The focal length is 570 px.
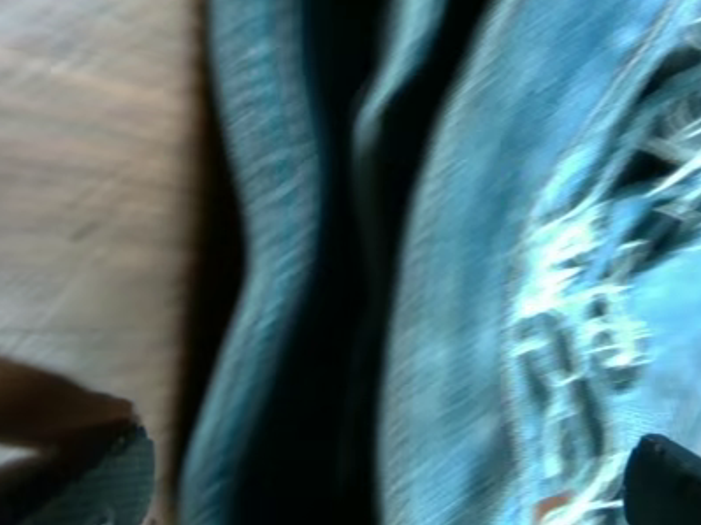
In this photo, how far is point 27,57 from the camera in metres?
0.06

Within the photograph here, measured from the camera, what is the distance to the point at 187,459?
0.351 ft

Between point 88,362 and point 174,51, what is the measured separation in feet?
0.15

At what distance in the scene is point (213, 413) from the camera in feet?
0.32

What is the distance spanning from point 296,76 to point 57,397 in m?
0.06

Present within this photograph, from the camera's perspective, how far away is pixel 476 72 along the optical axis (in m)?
0.09

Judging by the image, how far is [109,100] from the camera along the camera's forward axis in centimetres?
7.1

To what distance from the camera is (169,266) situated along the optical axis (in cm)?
8.6

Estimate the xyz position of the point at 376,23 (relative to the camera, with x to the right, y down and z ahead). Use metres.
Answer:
(0.004, -0.036, 0.086)

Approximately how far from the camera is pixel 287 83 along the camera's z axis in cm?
8.2

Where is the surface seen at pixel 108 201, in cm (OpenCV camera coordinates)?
(-3.1, -0.8, 7.6)

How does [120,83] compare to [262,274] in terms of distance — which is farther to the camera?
[262,274]

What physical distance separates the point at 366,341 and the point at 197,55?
0.06 meters

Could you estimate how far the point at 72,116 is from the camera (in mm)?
69

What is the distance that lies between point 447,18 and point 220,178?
0.143 feet

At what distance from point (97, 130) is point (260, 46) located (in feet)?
0.08

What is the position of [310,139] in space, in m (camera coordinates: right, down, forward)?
(-0.006, -0.019, 0.087)

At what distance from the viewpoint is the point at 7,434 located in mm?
82

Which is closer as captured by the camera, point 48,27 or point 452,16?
point 48,27

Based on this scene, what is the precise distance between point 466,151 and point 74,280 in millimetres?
63
